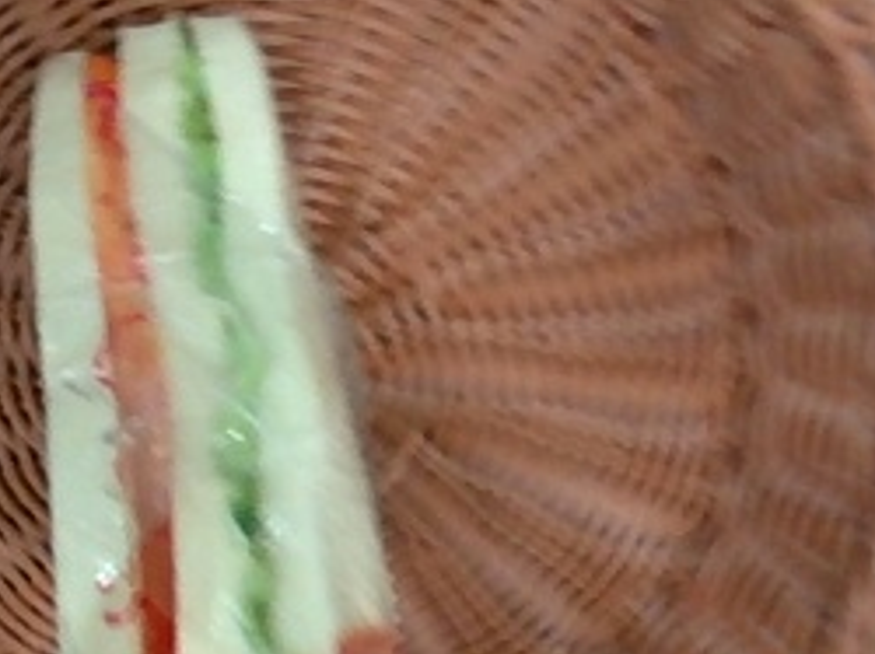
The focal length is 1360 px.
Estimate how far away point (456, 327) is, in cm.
31.1
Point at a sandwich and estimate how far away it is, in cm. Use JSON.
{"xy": [218, 564], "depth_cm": 22.1}
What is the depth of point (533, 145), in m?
0.304
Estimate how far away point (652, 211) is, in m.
0.307
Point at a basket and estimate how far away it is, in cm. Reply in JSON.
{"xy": [631, 204], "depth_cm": 30.6}
